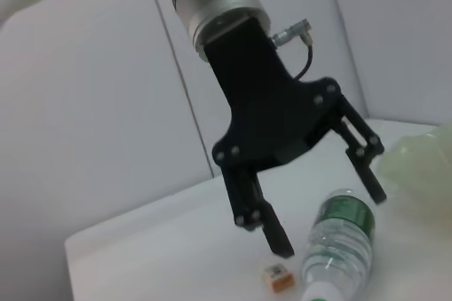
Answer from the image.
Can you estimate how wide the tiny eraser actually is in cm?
Roughly 2.4 centimetres.

